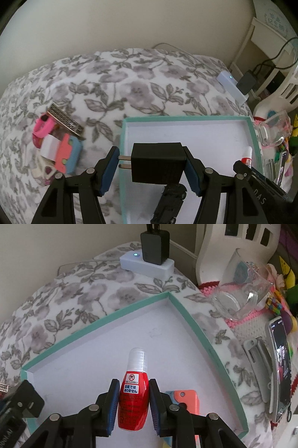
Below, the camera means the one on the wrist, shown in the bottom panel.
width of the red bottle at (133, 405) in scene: 2.4 centimeters.
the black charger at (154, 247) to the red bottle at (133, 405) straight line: 23.8 centimeters.
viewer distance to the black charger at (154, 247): 17.8 centimeters.
